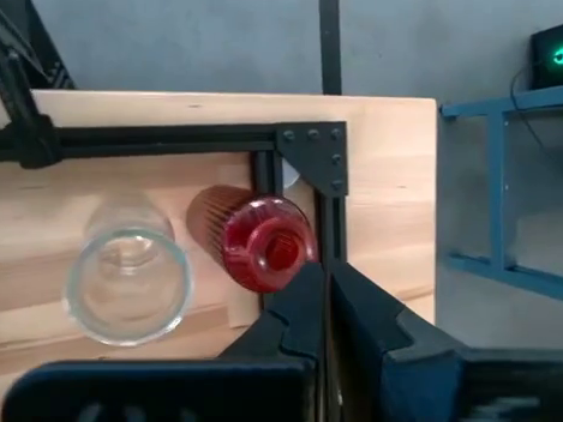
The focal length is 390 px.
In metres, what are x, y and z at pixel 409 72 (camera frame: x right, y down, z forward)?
(0.449, -0.485, 1.350)

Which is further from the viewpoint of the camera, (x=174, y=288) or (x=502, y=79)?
(x=502, y=79)

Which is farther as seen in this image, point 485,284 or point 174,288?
point 485,284

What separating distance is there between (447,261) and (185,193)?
1.335 meters

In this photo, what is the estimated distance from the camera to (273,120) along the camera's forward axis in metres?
0.310

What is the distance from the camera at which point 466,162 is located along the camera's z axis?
1.423 meters

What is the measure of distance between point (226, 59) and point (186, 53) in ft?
0.371

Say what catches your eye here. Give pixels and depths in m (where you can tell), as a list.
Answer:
- clear vase (127,285)
- red vase (262,243): 0.186 m

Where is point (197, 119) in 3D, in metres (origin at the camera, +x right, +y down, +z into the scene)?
(-0.062, -0.068, 0.289)

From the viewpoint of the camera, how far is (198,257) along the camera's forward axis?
11.91 inches

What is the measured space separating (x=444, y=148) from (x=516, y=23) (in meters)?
0.637

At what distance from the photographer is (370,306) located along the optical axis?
0.245ft

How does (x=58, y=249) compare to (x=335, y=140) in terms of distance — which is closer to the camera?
(x=58, y=249)

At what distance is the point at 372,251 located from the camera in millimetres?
361

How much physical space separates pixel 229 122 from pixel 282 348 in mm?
256

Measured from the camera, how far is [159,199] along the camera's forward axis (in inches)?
11.29

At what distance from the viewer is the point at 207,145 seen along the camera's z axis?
0.276 meters

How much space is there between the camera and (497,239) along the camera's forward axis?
1.276 m
